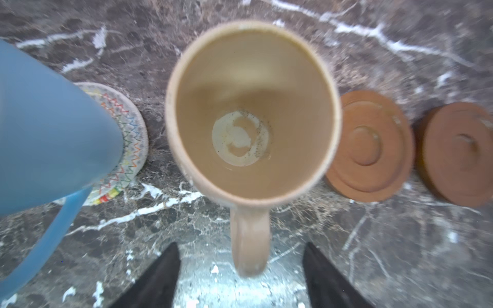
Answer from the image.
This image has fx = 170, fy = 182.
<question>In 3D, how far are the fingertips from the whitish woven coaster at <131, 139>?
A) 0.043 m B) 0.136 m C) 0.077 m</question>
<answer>B</answer>
